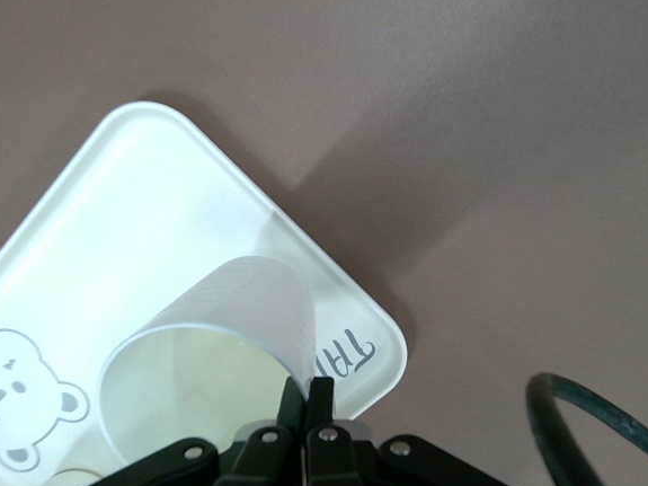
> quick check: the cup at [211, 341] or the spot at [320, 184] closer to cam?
The cup at [211, 341] is closest.
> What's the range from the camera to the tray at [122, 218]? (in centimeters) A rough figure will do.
The tray at [122, 218] sits about 26cm away.
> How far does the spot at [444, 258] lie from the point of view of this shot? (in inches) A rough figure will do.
Maybe 10in.
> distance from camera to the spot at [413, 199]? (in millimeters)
Roughly 243mm.
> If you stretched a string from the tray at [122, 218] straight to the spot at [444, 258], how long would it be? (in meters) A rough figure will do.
roughly 0.19m
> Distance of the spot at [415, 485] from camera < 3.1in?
no
